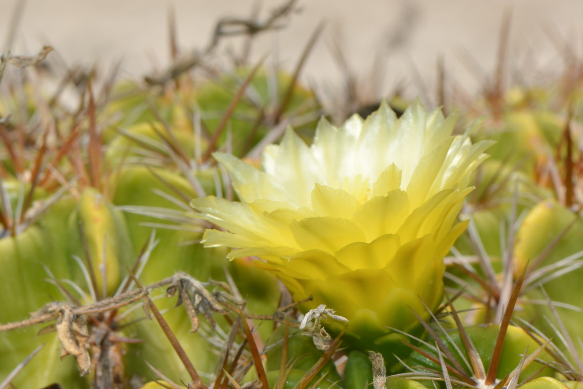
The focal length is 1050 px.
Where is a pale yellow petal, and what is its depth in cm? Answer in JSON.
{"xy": [325, 233], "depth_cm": 15.0}
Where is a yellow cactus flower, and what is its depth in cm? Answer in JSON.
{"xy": [354, 213], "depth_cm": 15.1}
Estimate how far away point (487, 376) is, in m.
0.159
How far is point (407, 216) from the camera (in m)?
0.152
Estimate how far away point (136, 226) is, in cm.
20.0
